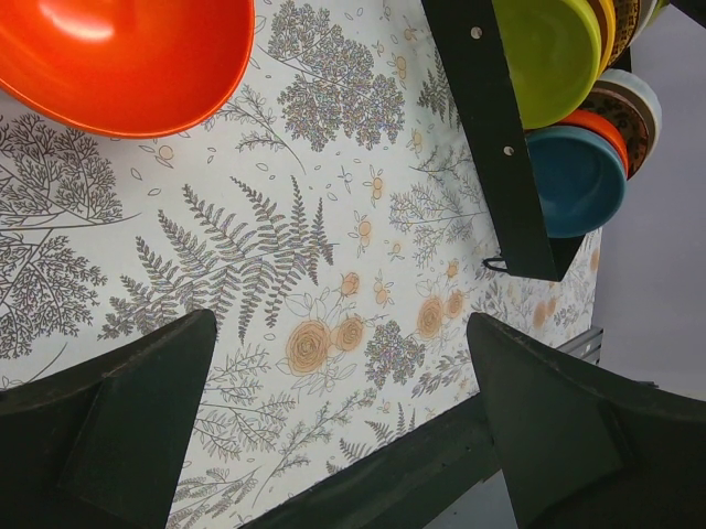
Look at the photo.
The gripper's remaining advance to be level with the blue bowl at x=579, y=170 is 0.244 m.
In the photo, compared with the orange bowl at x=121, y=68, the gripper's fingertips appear lower.
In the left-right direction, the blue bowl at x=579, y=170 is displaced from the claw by 0.218 m to the right.
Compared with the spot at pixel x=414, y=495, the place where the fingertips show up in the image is higher.
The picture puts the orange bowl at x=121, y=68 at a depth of 0.180 m.
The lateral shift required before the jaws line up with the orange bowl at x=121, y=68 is 0.093 m to the left.
